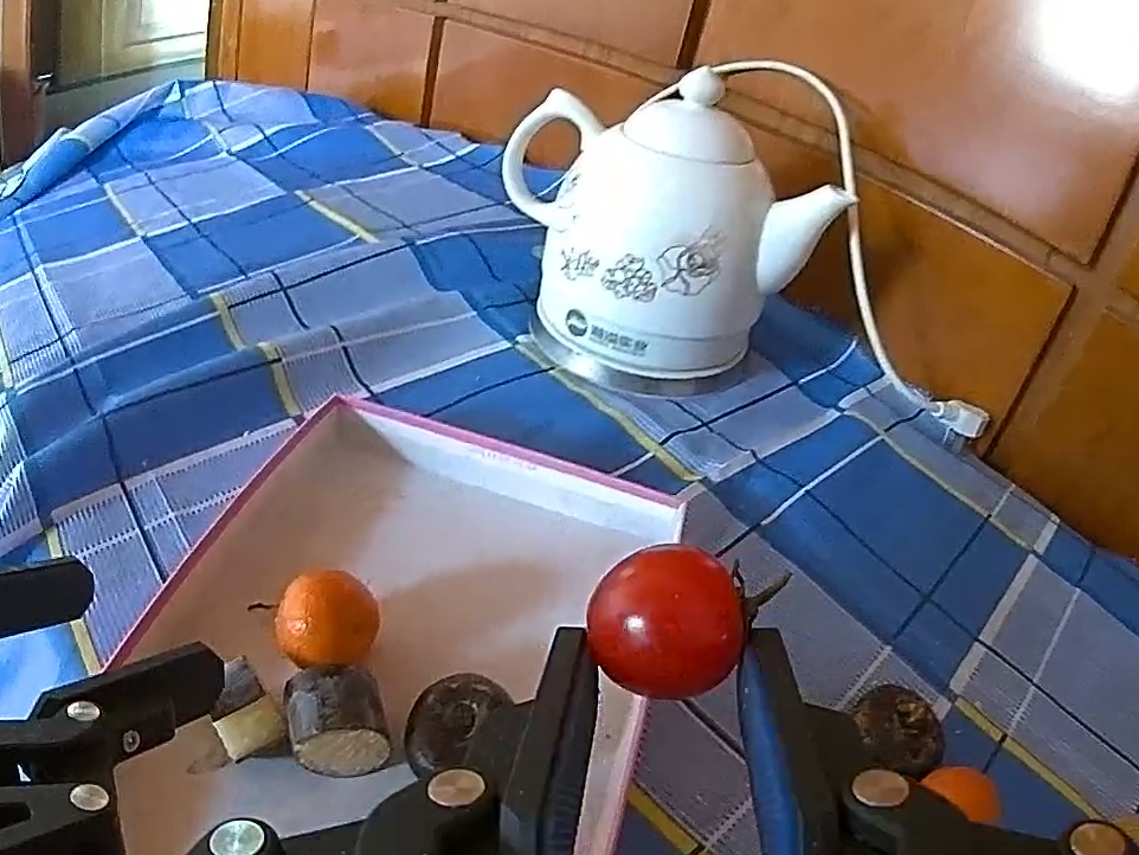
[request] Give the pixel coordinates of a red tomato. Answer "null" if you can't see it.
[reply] (667, 623)
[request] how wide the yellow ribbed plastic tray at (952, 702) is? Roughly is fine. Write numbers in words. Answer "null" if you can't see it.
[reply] null
